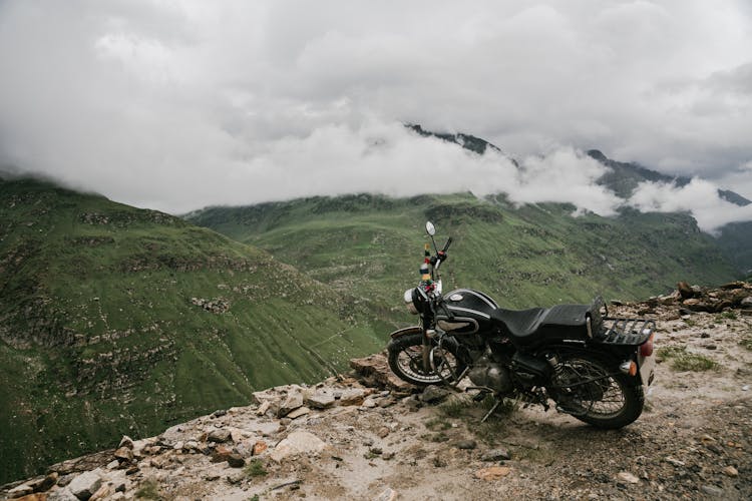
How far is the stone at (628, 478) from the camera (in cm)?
532.0
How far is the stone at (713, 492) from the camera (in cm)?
490.6
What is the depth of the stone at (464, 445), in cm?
688.7
